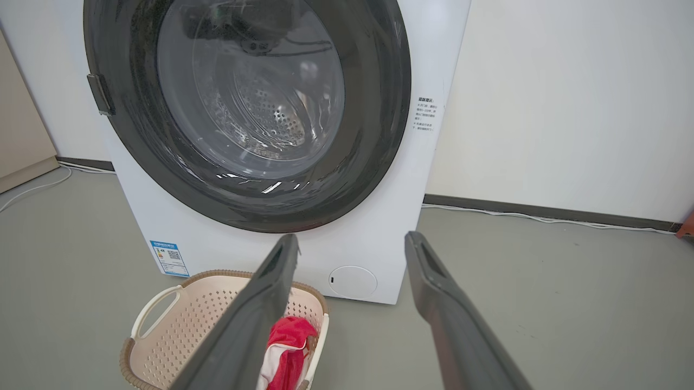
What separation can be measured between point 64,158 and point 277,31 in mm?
1395

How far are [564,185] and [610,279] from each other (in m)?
0.305

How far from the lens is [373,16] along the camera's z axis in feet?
1.031

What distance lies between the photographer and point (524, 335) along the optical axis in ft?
1.930

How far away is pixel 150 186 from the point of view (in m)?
0.515

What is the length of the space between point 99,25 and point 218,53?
16.0cm

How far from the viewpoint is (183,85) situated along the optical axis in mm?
424

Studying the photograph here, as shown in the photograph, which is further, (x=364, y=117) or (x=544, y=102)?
(x=544, y=102)

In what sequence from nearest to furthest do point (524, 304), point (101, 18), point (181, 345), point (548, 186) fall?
point (101, 18) < point (181, 345) < point (524, 304) < point (548, 186)

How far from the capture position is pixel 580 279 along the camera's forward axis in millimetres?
733

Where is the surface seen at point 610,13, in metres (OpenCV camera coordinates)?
(0.623, -0.434, 0.583)

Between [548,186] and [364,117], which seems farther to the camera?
[548,186]

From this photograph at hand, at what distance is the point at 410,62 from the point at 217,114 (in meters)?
0.326

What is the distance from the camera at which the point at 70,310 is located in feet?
1.934

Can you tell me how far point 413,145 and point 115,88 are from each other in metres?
0.473

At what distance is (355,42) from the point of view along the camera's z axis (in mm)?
337

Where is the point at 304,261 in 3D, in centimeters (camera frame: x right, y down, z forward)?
(-9.2, 14.2, 57.1)

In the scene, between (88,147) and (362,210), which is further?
(88,147)

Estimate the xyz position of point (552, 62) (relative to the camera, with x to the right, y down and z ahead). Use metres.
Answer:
(0.539, -0.352, 0.674)

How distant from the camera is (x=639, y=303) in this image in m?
0.669

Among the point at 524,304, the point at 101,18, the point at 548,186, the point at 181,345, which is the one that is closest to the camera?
the point at 101,18

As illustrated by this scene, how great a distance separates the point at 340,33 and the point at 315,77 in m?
0.081

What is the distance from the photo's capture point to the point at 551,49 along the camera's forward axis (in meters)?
0.658
